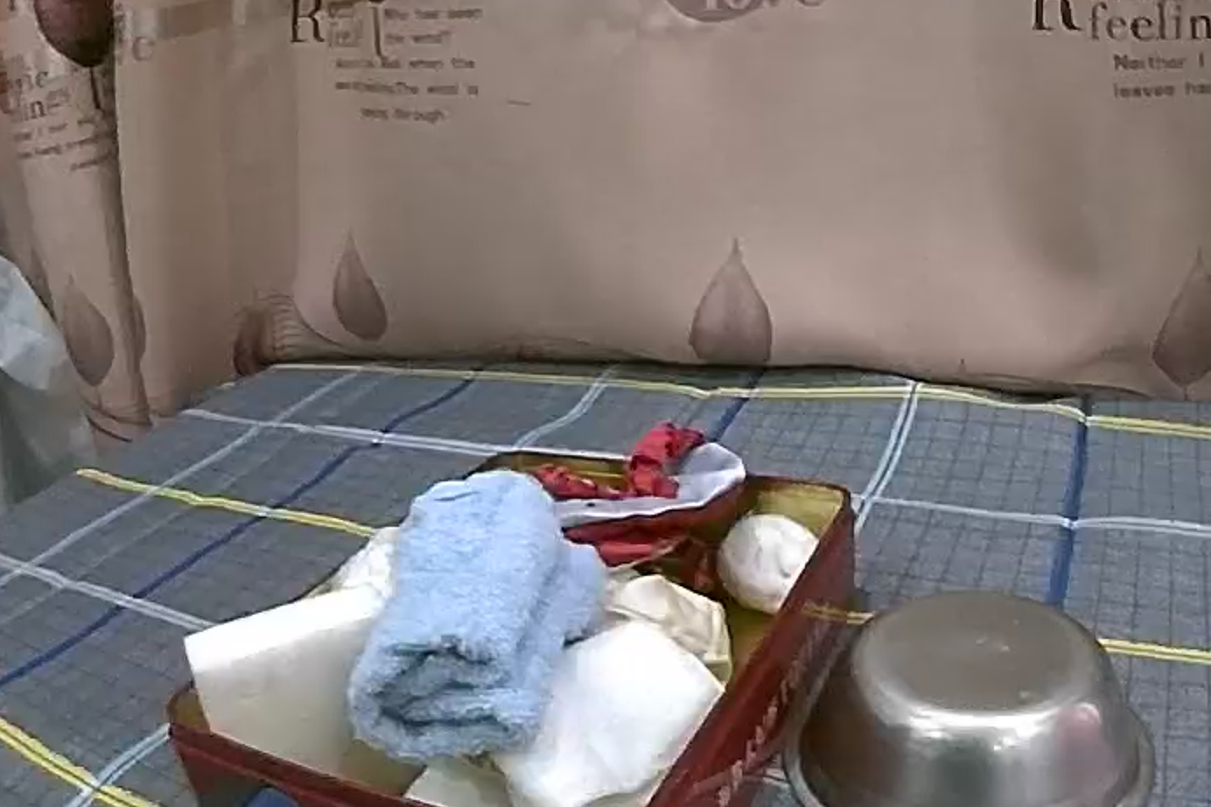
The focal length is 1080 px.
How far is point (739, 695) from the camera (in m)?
0.321
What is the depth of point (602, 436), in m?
0.630
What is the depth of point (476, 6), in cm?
59.9
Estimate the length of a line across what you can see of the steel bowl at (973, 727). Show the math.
Real span: about 11.8 cm
Edge pixels: (797, 734), (1145, 734)
Span in pixels = 1145 - 797 = 348 px
